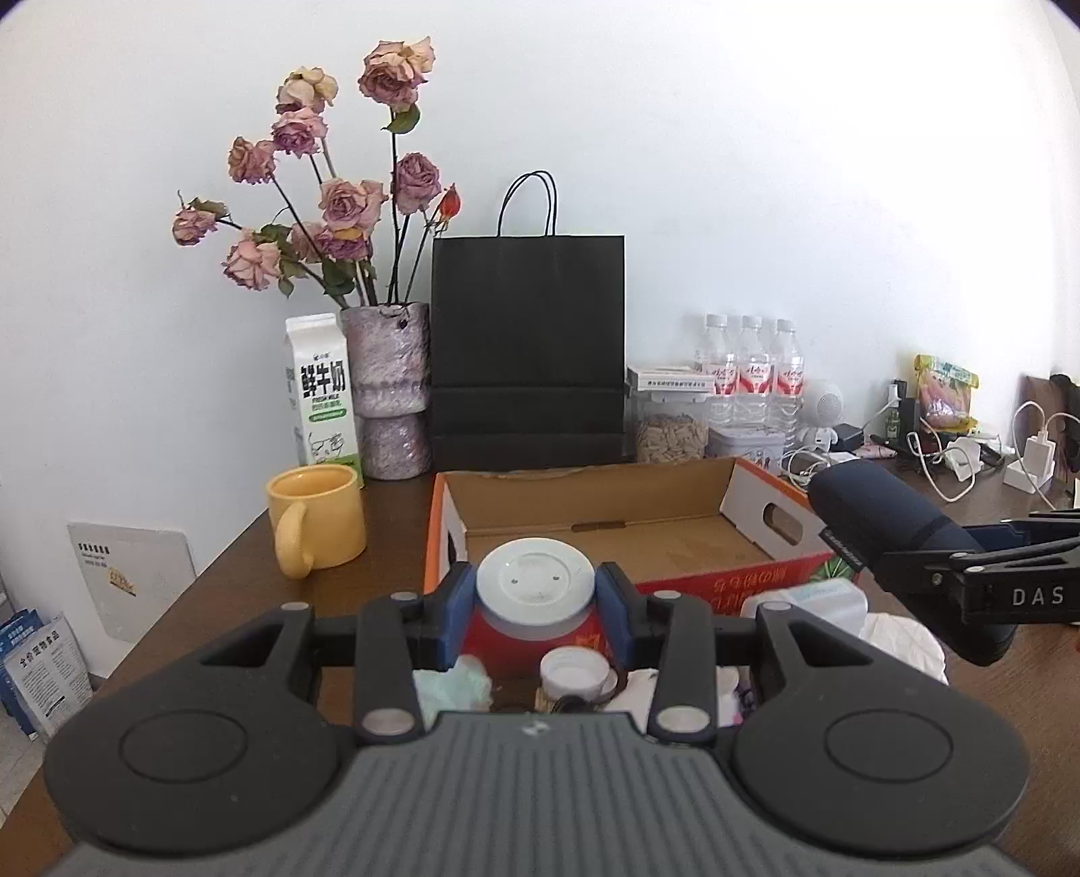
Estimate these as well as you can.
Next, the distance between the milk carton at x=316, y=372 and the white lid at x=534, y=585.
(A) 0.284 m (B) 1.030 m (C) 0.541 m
C
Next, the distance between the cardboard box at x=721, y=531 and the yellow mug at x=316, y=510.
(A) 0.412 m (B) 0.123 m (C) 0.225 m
A
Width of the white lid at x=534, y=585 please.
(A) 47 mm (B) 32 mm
B
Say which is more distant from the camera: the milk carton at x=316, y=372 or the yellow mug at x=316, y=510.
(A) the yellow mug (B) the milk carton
B
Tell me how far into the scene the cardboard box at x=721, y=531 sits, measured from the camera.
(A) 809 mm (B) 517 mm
B
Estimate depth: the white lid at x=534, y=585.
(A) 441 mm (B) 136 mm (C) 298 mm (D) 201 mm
B
